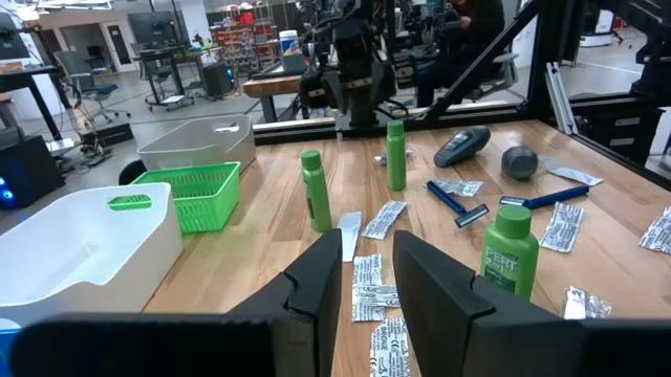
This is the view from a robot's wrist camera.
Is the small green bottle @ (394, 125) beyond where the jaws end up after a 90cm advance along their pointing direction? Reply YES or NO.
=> NO
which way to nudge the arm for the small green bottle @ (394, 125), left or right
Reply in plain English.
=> Horizontally, the small green bottle @ (394, 125) is offset from the gripper to the right.
